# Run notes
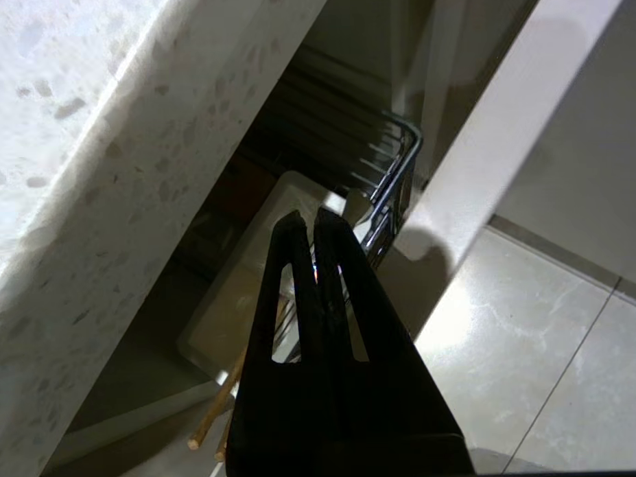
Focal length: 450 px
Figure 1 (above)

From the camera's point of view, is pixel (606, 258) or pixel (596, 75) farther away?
Pixel (606, 258).
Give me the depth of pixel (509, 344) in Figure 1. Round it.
86 cm.
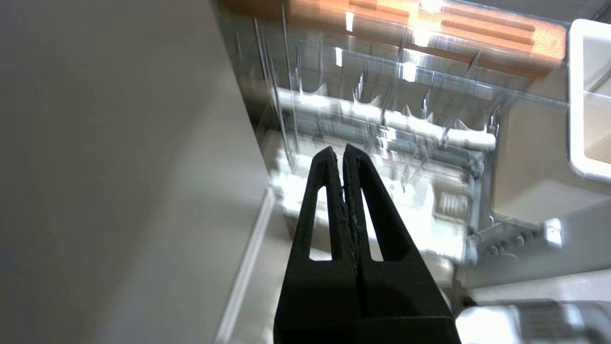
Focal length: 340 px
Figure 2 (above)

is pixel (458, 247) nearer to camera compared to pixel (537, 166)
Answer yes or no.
No.
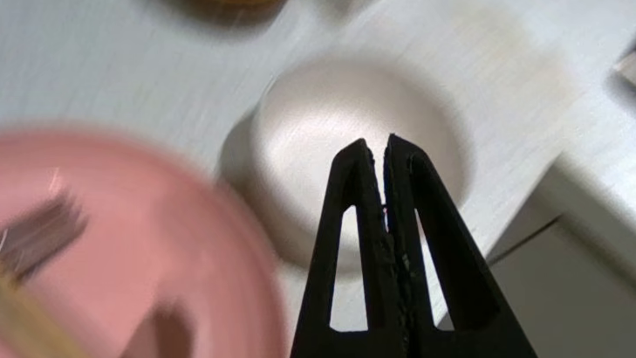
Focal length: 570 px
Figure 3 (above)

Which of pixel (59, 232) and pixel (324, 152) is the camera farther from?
Pixel (324, 152).
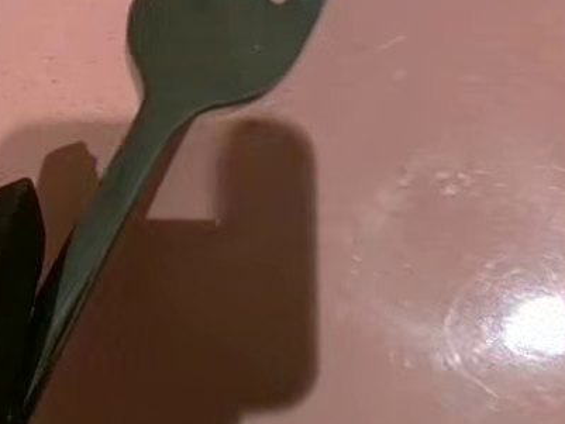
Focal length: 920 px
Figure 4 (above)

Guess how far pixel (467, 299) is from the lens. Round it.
13 cm.
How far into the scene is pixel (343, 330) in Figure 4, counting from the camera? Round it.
13 cm.
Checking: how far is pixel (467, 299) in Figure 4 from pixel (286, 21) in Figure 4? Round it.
5 cm.
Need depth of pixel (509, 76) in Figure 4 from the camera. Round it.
13 cm.
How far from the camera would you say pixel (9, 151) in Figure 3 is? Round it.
27 cm.
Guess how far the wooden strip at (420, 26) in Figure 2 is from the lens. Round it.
33 cm.
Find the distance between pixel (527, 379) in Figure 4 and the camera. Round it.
13 cm.
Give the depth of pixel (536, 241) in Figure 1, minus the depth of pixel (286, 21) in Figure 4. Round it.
71 cm.
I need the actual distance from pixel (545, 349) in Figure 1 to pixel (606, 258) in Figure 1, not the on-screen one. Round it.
19 cm.
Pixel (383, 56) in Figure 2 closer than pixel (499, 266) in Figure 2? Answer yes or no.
Yes.
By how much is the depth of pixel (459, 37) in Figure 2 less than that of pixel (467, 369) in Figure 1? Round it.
56 cm.
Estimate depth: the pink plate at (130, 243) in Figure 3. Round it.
27 cm.
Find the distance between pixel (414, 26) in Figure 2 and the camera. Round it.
33 cm.
